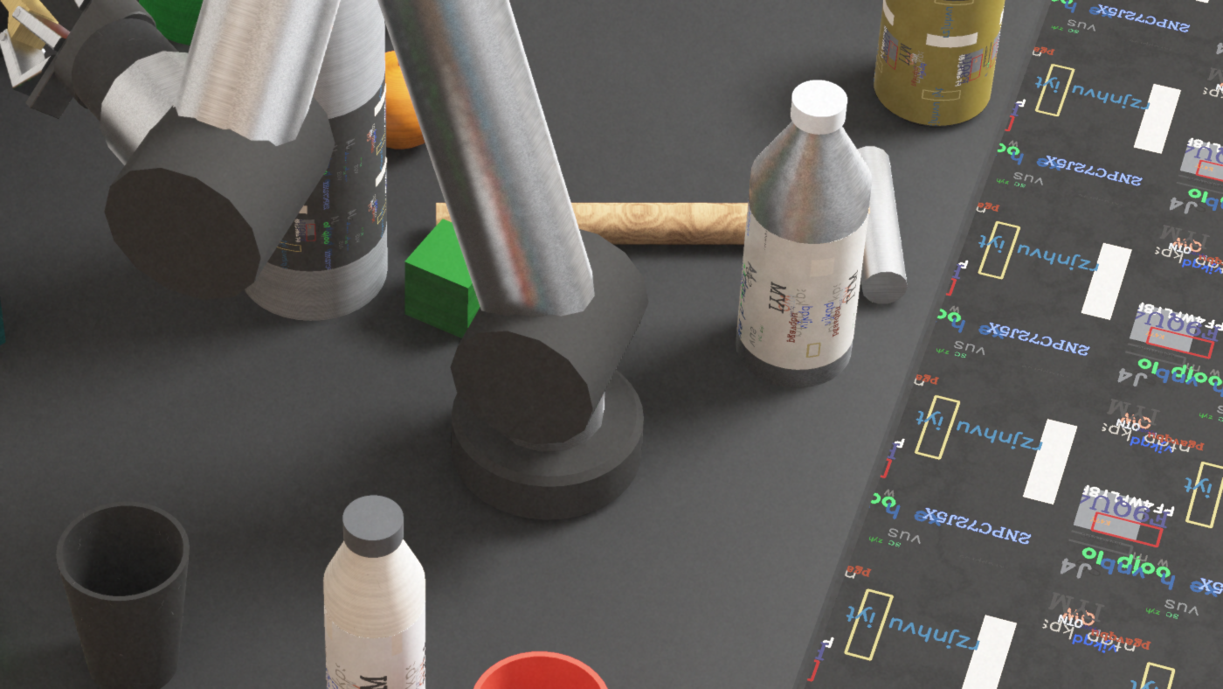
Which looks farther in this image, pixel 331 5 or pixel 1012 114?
pixel 1012 114

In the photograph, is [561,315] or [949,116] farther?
[949,116]

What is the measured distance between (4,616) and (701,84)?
59.3cm

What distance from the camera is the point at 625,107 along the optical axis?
2.171 metres

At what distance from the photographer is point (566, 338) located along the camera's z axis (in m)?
1.840

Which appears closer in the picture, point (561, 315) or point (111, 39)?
point (111, 39)

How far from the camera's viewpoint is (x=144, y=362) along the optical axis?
1997 millimetres

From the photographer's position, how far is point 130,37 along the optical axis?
1733mm

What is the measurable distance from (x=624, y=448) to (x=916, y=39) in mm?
364

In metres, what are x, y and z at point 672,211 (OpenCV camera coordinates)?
(0.036, -0.079, 2.067)

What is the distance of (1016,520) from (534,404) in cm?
123.5

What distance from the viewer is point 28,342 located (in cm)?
200.5

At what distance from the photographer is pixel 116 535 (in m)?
1.810

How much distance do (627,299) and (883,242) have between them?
0.230m

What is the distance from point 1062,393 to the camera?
3.142 metres

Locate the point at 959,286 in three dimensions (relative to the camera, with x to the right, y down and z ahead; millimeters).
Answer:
(325, -54, 3237)

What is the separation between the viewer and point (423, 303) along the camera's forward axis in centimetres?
201.9
